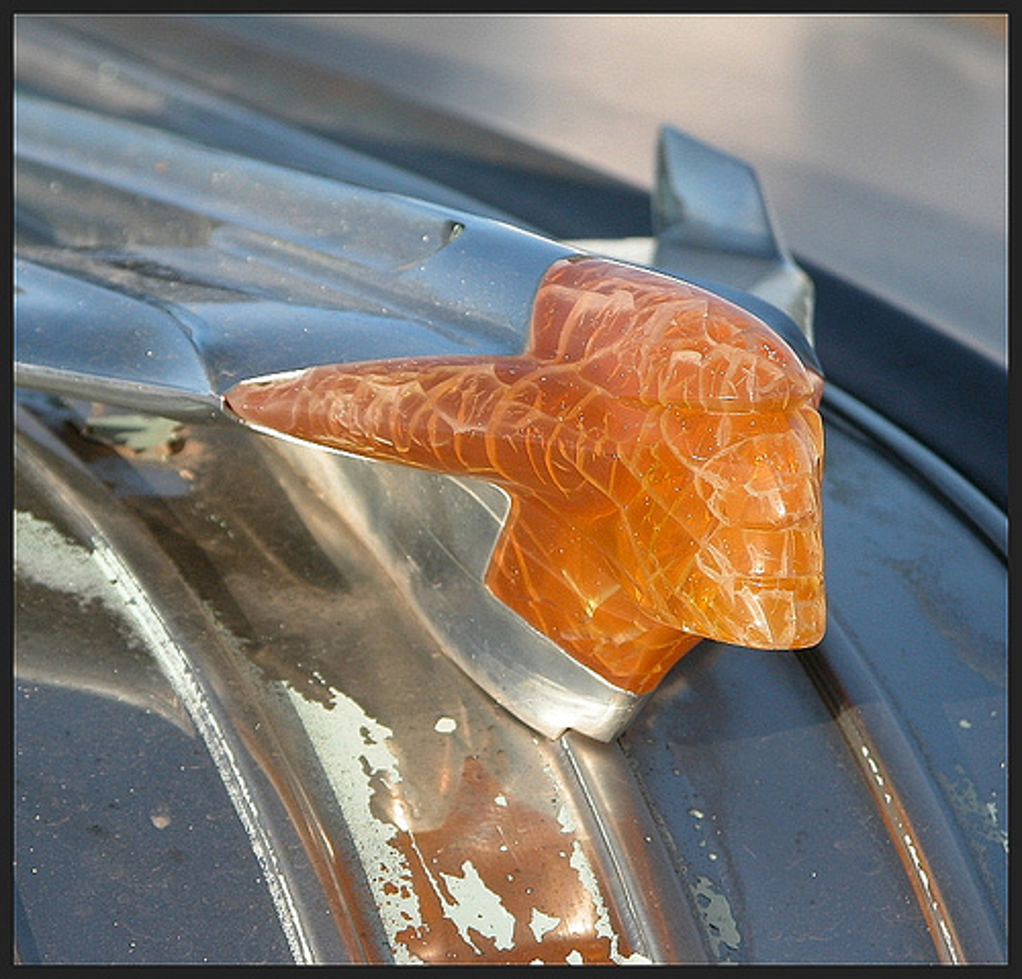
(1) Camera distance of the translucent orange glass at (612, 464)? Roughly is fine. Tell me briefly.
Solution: 16 in or so.
